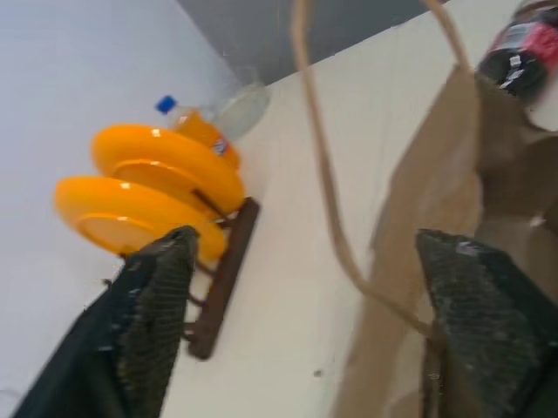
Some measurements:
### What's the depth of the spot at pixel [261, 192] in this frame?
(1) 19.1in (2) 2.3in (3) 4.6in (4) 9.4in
(1) 19.1in

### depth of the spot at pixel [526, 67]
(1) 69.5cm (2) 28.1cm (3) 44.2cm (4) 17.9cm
(2) 28.1cm

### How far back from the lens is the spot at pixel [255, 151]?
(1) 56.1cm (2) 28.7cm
(1) 56.1cm

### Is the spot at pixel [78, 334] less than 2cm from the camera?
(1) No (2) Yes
(1) No

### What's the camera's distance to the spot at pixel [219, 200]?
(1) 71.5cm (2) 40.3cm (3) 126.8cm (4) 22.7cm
(2) 40.3cm

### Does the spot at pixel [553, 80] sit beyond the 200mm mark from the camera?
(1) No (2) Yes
(2) Yes

